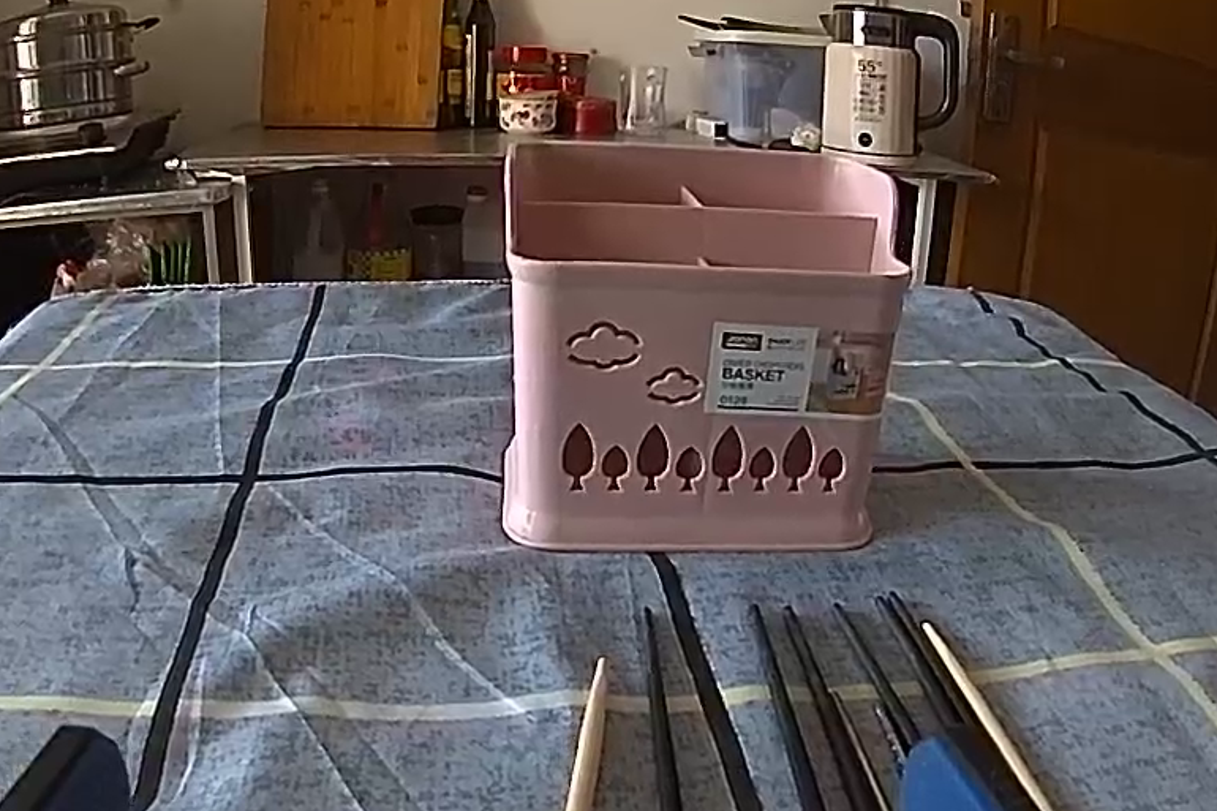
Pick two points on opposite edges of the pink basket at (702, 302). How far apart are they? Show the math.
Actual size ≈ 13.8 cm
Edges: (515, 345), (892, 347)
Size in the image = √((892 - 515)² + (347 - 345)²) = 377 px
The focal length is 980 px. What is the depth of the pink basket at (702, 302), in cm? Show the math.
Distance = focal length × actual size / size in the image = 980 × 13.8 / 377 = 35.9 cm
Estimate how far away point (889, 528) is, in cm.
37.8
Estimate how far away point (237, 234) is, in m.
1.282
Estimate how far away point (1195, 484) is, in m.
0.402
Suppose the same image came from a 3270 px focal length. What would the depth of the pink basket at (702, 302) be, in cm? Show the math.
Distance = focal length × actual size / size in the image = 3270 × 13.8 / 377 = 119.7 cm
